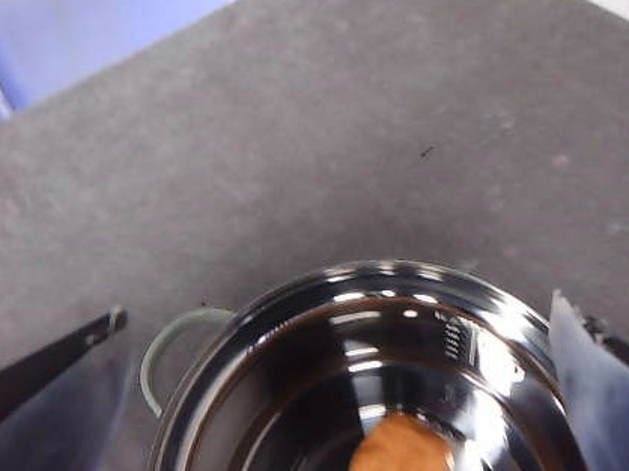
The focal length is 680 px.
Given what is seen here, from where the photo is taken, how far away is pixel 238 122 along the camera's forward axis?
682mm

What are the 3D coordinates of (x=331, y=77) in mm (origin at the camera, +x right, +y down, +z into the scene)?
(18, -166, 704)

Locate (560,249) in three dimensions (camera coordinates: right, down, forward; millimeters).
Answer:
(200, 11, 547)

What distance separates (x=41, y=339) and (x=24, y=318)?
0.03 metres

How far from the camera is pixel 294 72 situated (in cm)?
71.4

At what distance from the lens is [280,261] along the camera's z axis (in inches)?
22.73

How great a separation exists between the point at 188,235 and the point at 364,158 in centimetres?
17.5

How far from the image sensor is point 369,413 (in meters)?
0.45

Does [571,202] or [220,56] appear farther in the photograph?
[220,56]

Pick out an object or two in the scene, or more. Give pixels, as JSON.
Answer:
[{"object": "open steamer", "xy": [366, 426]}]

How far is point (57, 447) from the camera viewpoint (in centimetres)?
10.6

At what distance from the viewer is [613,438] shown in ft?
0.36

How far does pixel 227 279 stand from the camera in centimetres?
57.3

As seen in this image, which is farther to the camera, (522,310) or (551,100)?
(551,100)

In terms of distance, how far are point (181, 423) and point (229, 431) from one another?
0.04 meters

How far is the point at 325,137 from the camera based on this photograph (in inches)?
25.72

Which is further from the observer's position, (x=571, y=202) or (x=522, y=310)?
(x=571, y=202)

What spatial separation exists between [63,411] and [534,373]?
1.017 feet
